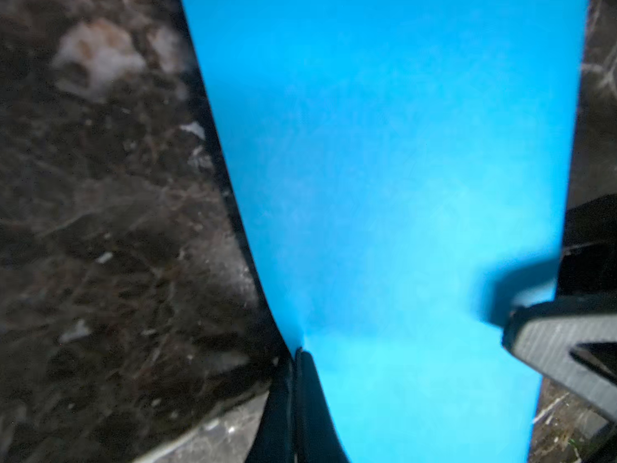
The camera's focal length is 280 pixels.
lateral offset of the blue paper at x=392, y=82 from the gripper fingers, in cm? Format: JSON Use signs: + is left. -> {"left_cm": -2.4}
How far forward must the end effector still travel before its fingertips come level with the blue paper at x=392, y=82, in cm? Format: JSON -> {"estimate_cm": 0.9}
